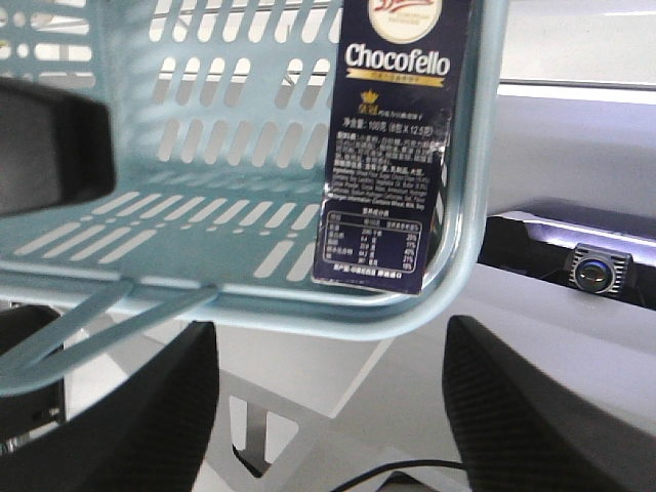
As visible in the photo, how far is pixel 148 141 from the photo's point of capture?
363 millimetres

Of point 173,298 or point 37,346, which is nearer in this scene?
point 37,346

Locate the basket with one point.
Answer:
(206,174)

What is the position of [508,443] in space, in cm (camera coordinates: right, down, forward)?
(3.0, 3.5, 8.4)

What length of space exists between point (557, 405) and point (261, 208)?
0.844 feet

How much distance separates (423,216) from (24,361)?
0.144 m

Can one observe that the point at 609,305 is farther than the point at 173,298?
Yes

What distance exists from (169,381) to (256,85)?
0.278 m

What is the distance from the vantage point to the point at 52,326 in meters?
0.187

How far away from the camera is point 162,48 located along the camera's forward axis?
1.125 feet

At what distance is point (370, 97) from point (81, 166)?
111 mm

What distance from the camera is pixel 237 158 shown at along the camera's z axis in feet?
1.150

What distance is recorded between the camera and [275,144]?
1.128 feet

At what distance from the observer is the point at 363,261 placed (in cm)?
19.5

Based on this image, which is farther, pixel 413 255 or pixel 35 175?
pixel 413 255

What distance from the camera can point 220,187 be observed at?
35.2 centimetres

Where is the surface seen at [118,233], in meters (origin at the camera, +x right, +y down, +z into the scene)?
(-0.117, 0.002, 0.282)

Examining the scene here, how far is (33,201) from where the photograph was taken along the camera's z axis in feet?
0.301
